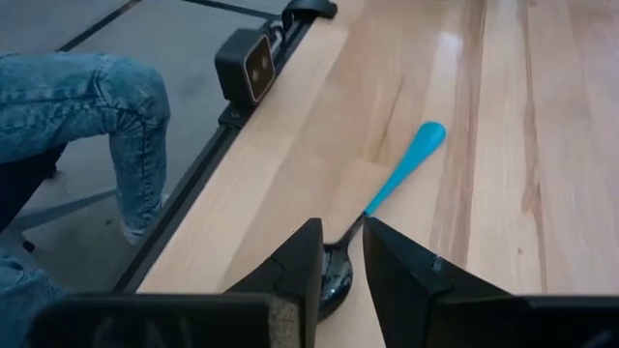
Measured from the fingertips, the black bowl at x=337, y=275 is 7.3 centimeters away.
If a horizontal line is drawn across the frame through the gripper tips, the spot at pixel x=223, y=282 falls below it.
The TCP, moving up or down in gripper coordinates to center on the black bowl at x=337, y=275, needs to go 5.7 centimeters down.
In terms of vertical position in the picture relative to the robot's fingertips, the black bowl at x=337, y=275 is further down.
